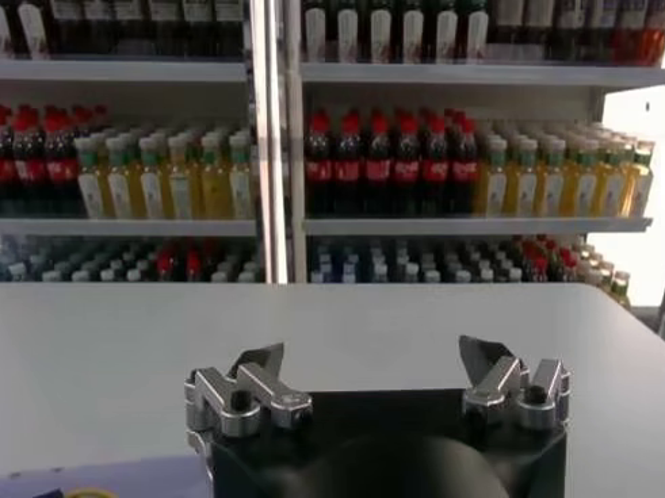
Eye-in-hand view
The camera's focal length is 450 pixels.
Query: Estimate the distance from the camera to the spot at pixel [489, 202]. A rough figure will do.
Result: 42 inches
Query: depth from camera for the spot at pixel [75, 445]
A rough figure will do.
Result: 13 inches
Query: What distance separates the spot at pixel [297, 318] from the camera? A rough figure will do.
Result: 20 inches
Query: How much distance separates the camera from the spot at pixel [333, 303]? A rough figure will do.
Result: 21 inches
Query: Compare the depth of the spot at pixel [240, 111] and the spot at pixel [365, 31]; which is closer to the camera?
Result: the spot at pixel [365, 31]
